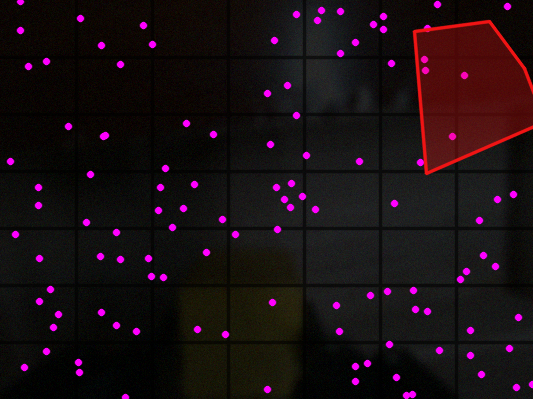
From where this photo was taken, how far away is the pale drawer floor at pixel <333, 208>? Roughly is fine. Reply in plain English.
Maybe 180mm.
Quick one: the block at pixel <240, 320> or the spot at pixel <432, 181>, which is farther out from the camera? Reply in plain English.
The spot at pixel <432, 181>.
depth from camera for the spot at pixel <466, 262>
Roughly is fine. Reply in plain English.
Looks like 195mm.
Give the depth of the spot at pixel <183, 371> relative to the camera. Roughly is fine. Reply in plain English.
Looks like 129mm.
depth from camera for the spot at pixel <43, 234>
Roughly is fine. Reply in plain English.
162mm or so.
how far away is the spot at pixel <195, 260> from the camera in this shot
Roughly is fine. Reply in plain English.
159mm from the camera.
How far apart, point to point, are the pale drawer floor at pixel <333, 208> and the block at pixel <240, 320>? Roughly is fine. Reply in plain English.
Roughly 82mm.
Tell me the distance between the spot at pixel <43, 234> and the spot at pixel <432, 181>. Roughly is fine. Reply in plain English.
Looks like 212mm.
